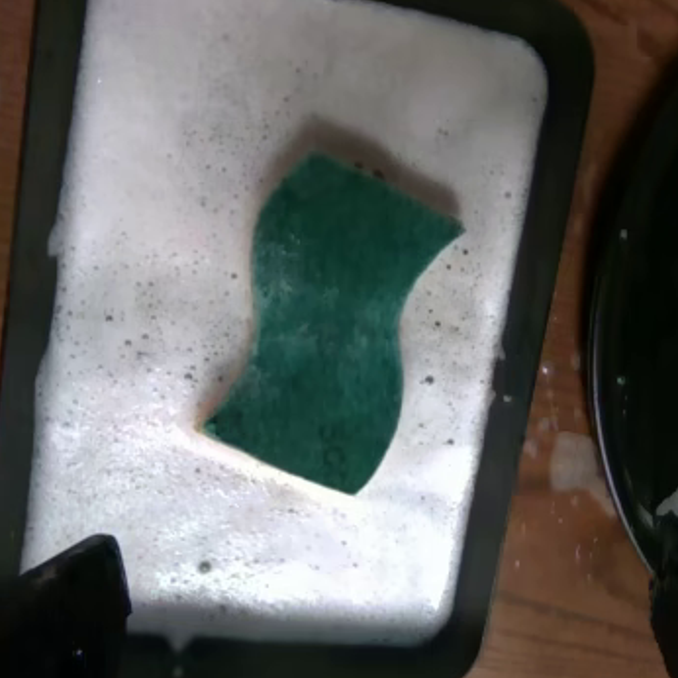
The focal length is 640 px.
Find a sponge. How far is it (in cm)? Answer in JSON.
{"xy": [326, 330], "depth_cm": 24.1}
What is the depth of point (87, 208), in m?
0.23
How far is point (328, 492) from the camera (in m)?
0.26
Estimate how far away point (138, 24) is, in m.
0.22
